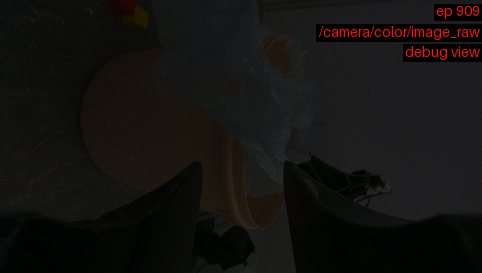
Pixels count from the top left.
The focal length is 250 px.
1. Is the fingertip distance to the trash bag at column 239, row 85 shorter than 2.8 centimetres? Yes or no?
No.
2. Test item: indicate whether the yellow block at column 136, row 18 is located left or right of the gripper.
left
